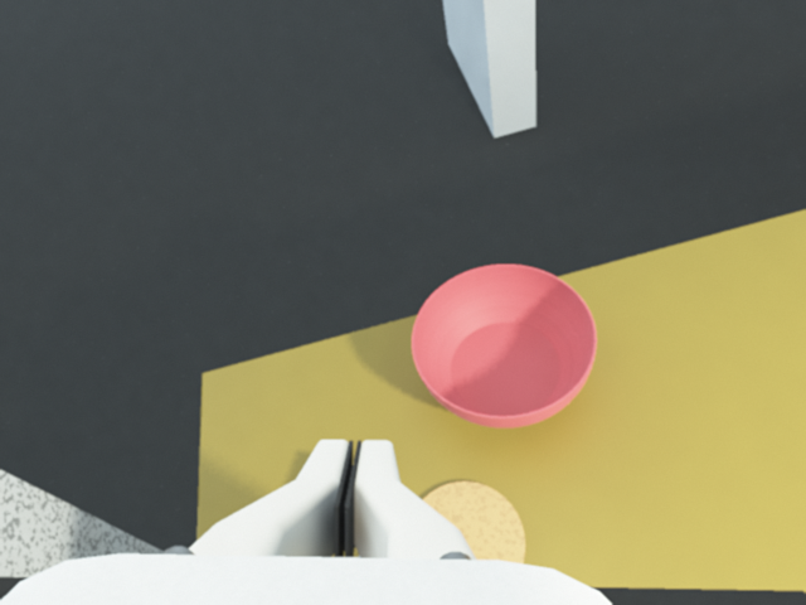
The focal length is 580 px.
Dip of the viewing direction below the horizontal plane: 52°
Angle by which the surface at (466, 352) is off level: 0°
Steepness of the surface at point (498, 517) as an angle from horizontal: 0°
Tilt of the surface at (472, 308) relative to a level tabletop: 53°
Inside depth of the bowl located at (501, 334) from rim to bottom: 53mm
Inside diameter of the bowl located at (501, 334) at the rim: 147mm
